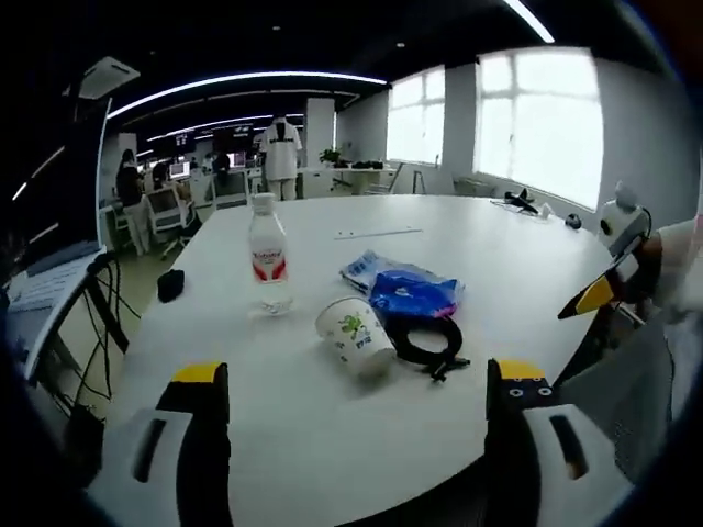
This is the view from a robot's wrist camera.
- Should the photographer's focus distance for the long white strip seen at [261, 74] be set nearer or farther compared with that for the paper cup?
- Farther
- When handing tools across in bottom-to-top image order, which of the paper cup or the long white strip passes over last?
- The long white strip
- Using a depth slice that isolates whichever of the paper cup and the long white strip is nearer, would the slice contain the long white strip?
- No
